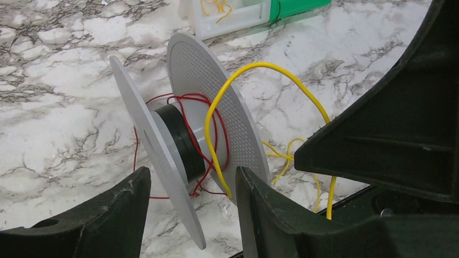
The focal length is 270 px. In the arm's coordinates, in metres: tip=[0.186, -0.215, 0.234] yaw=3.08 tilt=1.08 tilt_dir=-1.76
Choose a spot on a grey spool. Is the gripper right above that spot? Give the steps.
Grey spool: pixel (187, 142)
Spot straight below the gripper: (164, 184)
Gap right in the picture ~ 0.009 m
Gap up in the picture ~ 0.032 m
Picture right, in the arm's axes = (cos(yaw), sin(yaw)) = (cos(3.08), sin(3.08)) = (-0.998, 0.062)
Picture up, in the arm's axes = (-sin(yaw), cos(yaw)) = (-0.062, -0.998)
Move = gap right * picture right + gap up * picture up = 0.009 * (-0.998, 0.062) + 0.032 * (-0.062, -0.998) = (-0.011, -0.031) m
Goal = tip + move = (0.186, -0.215) + (-0.011, -0.031) = (0.175, -0.246) m
Length of the move = sqrt((-0.011)**2 + (-0.031)**2) = 0.033 m
Lined up (within 0.02 m)? 0.033 >= 0.02, so no
